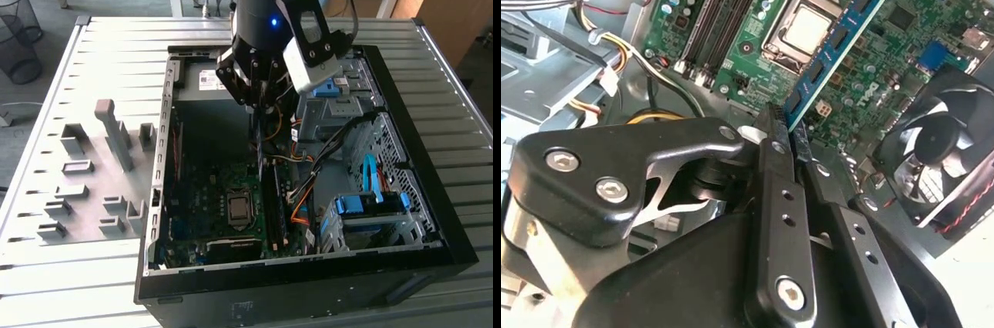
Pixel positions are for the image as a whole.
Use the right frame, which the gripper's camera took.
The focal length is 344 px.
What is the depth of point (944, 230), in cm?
21.6
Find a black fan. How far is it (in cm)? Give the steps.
Position in the image: (948, 152)
Edges: (901, 203), (990, 89)
Apparent size = √((990 - 901)² + (203 - 89)²) = 145 px
True size ≈ 9.3 cm
Distance from the camera = focal length · true size / apparent size = 344 · 9.3 / 145 = 22.1 cm
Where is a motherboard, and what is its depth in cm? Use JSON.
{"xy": [893, 73], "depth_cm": 30.9}
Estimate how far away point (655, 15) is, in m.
0.28
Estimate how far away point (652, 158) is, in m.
0.09
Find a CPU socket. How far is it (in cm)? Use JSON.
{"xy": [803, 26], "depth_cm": 28.3}
